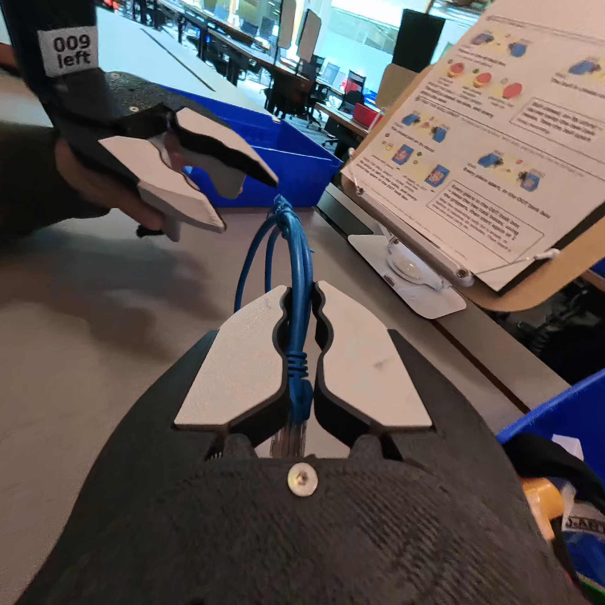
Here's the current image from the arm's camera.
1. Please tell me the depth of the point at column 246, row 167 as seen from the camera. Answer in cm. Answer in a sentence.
From the lens, the point at column 246, row 167 is about 20.4 cm away.
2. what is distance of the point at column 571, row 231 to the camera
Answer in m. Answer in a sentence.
The point at column 571, row 231 appears at a camera distance of 0.278 m.
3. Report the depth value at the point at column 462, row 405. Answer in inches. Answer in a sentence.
Looking through the camera, the point at column 462, row 405 is about 2.7 in away.
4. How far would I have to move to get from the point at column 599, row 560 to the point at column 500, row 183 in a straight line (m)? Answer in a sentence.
distance from the point at column 599, row 560 to the point at column 500, row 183 is roughly 0.368 m
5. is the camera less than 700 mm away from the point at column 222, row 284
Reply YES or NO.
YES
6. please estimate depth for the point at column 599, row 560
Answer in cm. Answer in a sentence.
From where the picture was taken, the point at column 599, row 560 is about 19.9 cm away.
